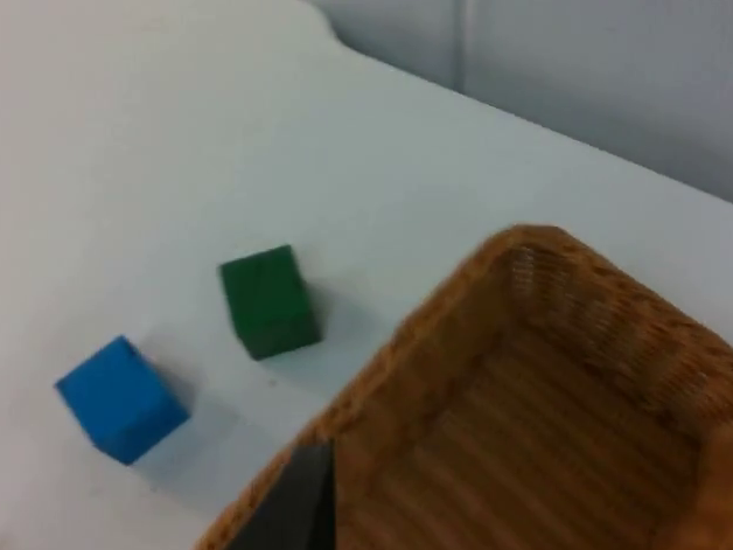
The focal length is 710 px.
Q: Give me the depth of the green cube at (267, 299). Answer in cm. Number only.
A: 42.7
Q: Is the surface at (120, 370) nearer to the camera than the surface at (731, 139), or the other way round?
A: surface at (120, 370)
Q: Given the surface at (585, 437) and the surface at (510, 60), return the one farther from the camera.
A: surface at (510, 60)
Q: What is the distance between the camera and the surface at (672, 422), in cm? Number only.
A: 41.4
